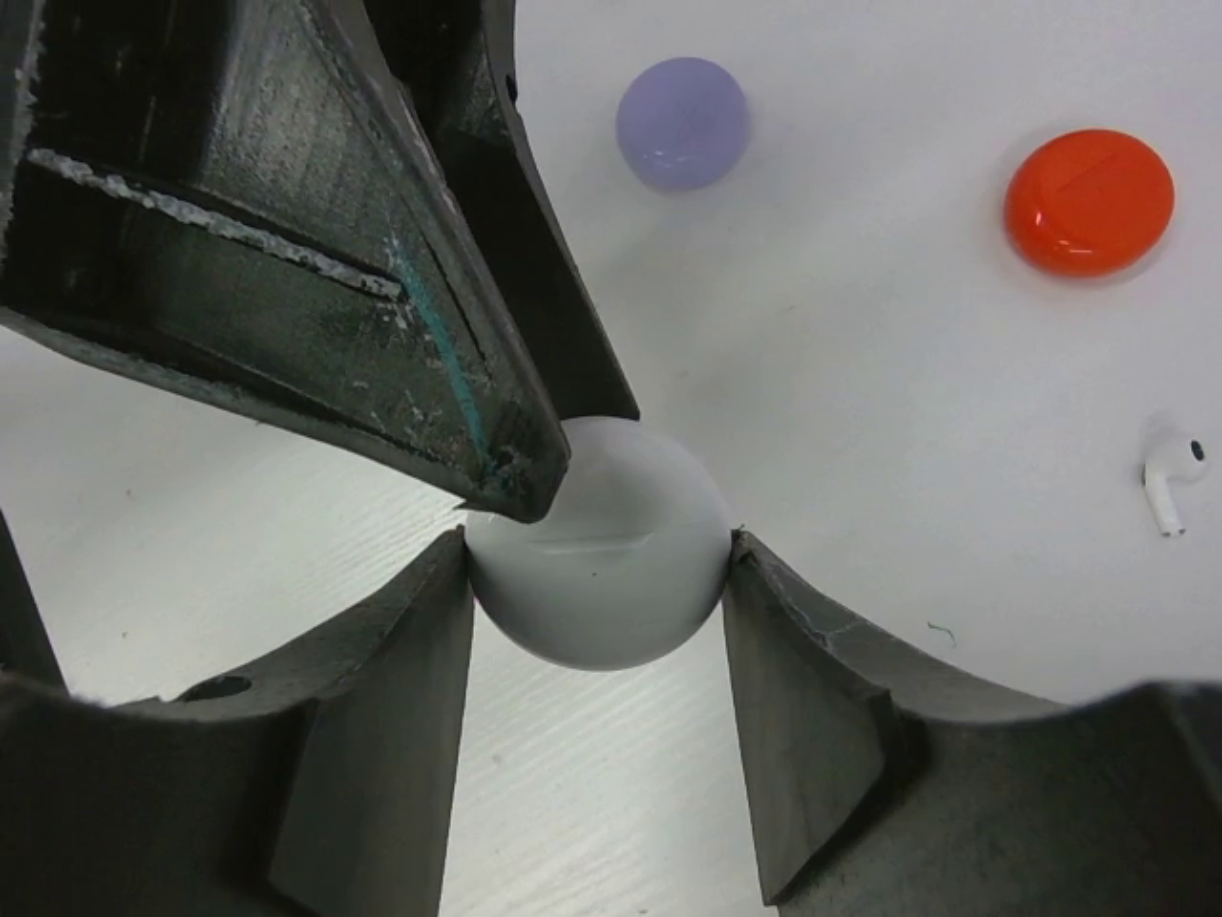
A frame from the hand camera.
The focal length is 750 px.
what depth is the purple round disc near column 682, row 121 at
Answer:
274 mm
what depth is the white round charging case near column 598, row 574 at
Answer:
127 mm
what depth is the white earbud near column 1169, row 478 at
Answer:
237 mm
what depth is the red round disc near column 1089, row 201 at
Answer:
237 mm
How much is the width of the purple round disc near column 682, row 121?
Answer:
49 mm
